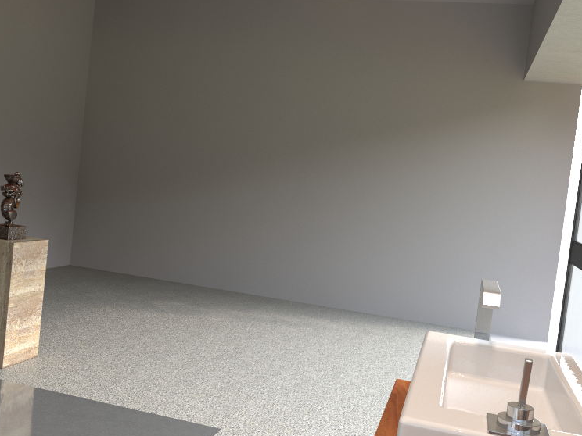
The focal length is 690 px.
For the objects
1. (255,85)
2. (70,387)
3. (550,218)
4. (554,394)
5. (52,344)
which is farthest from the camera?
(255,85)

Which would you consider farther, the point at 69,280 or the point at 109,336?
the point at 69,280

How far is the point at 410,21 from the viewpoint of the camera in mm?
6595

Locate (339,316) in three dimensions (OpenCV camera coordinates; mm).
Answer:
(442, 907, 6445)

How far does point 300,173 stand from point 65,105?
255 cm

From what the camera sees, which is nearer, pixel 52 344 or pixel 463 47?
pixel 52 344

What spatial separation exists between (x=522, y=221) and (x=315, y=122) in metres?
2.13

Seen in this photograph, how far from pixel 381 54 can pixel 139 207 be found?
2.94m

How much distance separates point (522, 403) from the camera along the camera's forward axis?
1077mm

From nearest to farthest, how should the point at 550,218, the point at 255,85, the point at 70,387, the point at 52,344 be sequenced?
the point at 70,387, the point at 52,344, the point at 550,218, the point at 255,85

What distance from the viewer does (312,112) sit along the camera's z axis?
6.84 metres

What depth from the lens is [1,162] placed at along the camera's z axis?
6.21m

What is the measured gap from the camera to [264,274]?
7.00 m

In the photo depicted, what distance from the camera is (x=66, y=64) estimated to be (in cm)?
702

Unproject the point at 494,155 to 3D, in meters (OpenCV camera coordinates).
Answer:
(1.86, -0.57, 6.44)

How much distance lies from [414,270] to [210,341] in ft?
8.20

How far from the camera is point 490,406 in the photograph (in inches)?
59.0

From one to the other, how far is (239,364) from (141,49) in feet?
13.6

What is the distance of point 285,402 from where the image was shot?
3.77 meters

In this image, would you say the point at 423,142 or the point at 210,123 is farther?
the point at 210,123

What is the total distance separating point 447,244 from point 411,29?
206cm

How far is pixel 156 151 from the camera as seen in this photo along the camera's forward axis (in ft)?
23.8

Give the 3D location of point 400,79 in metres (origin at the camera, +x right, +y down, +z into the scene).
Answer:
(1.04, -1.32, 6.63)
